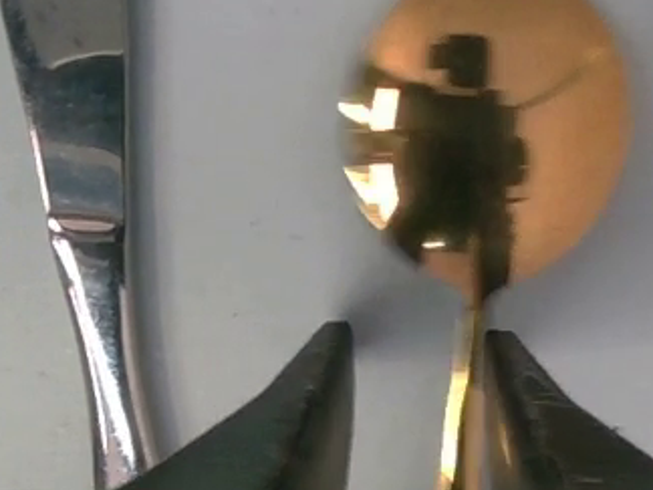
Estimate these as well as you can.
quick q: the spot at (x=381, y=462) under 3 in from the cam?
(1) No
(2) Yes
1
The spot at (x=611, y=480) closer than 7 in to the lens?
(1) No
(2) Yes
2
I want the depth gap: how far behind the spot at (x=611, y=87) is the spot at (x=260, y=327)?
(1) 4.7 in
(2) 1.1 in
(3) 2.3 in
2
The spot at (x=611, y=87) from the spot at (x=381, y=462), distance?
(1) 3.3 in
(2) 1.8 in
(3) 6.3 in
1
